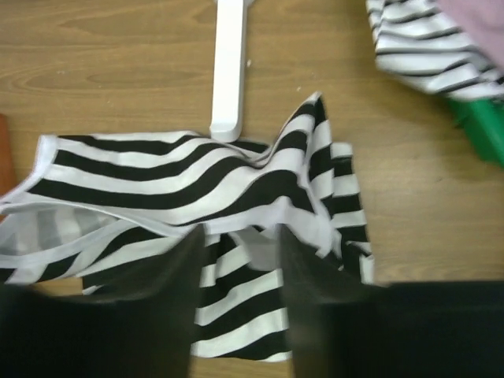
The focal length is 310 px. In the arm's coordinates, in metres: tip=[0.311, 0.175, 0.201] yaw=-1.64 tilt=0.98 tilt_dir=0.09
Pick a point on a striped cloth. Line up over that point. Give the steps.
Striped cloth: pixel (422, 47)
Where the gripper would land: (288, 224)
Error right in the image ~ 0.120 m
Error up in the image ~ 0.141 m
Image right, in the arm's axes = (cos(yaw), sin(yaw)) = (cos(-1.64), sin(-1.64)) = (-0.069, -0.998)
Image up, in the arm's axes = (-sin(yaw), cos(yaw)) = (0.998, -0.069)
Move = error right * image right + error up * image up = 0.120 * (-0.069, -0.998) + 0.141 * (0.998, -0.069) = (0.132, -0.129) m
Goal = tip + move = (0.311, 0.175) + (0.132, -0.129) = (0.443, 0.046) m
Length of the move = sqrt(0.132**2 + (-0.129)**2) = 0.185 m
Already lined up (within 0.02 m)? 0.185 >= 0.02, so no
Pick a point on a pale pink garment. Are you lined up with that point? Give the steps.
Pale pink garment: pixel (480, 17)
Where the gripper would land: (288, 224)
Error right in the image ~ 0.171 m
Error up in the image ~ 0.171 m
Image right, in the arm's axes = (cos(yaw), sin(yaw)) = (cos(-1.64), sin(-1.64)) = (-0.069, -0.998)
Image up, in the arm's axes = (-sin(yaw), cos(yaw)) = (0.998, -0.069)
Move = error right * image right + error up * image up = 0.171 * (-0.069, -0.998) + 0.171 * (0.998, -0.069) = (0.159, -0.182) m
Goal = tip + move = (0.311, 0.175) + (0.159, -0.182) = (0.470, -0.007) m
Length of the move = sqrt(0.159**2 + (-0.182)**2) = 0.242 m
Lined up (within 0.02 m)? 0.242 >= 0.02, so no
